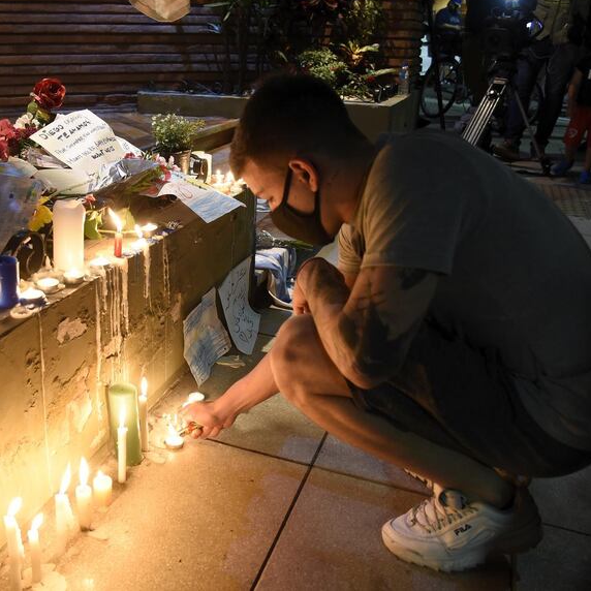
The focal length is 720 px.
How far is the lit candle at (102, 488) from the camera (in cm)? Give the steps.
Edges: (100, 469), (100, 507)
Real size ≈ 11.9 cm
Size in the image = 507 - 469 = 38 px
Distance from the camera = focal length * real size / size in the image = 720 * 11.9 / 38 = 225.5 cm
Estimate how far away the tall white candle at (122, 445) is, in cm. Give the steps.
Edges: (121, 408), (121, 483)
Real size ≈ 25.2 cm
Size in the image = 483 - 408 = 75 px
Distance from the camera = focal length * real size / size in the image = 720 * 25.2 / 75 = 241.9 cm
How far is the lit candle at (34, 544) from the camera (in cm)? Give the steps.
Edges: (35, 515), (34, 584)
Real size ≈ 18.5 cm
Size in the image = sqrt((35 - 34)^2 + (584 - 515)^2) = 69 px
Distance from the camera = focal length * real size / size in the image = 720 * 18.5 / 69 = 193.0 cm
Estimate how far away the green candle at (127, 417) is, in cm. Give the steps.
Edges: (122, 383), (128, 466)
Real size ≈ 28.4 cm
Size in the image = sqrt((128 - 122)^2 + (466 - 383)^2) = 83 px
Distance from the camera = focal length * real size / size in the image = 720 * 28.4 / 83 = 246.4 cm
